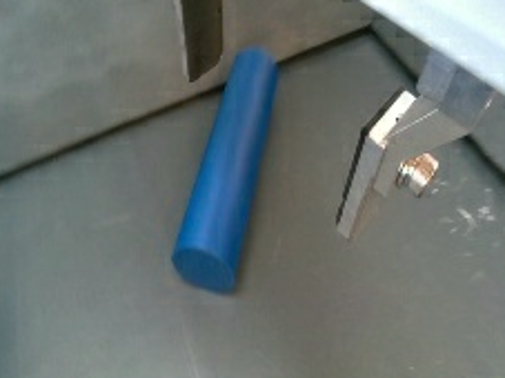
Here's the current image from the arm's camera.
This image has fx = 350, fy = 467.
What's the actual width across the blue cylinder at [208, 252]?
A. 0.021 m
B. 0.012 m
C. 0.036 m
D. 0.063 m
C.
